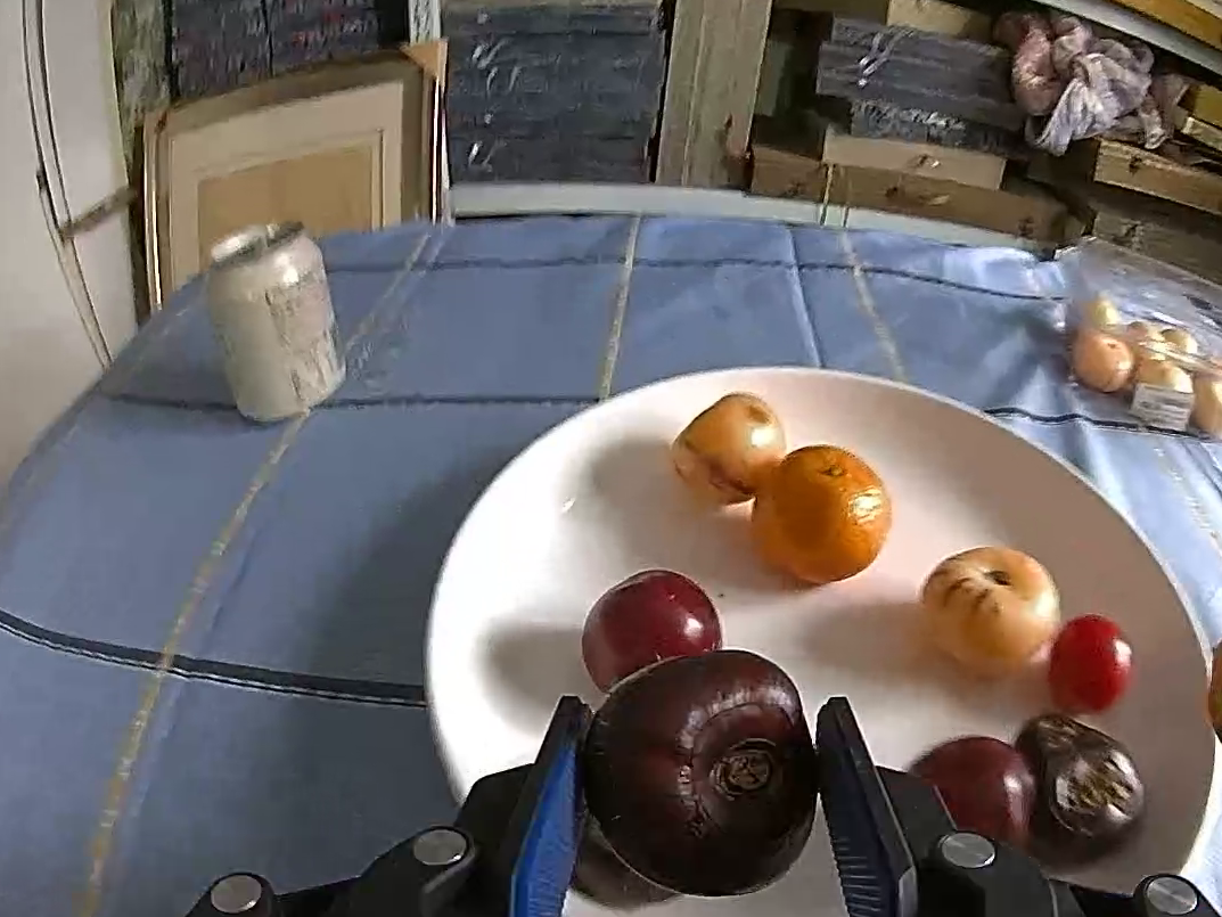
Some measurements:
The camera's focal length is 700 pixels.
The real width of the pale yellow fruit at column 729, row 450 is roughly 40 mm.
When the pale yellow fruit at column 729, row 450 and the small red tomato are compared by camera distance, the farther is the pale yellow fruit.
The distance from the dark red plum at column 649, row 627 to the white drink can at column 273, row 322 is 236 mm.
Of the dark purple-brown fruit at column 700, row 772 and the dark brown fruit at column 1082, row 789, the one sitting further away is the dark brown fruit.
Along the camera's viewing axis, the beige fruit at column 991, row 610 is 200 mm out.
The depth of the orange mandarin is 222 mm.
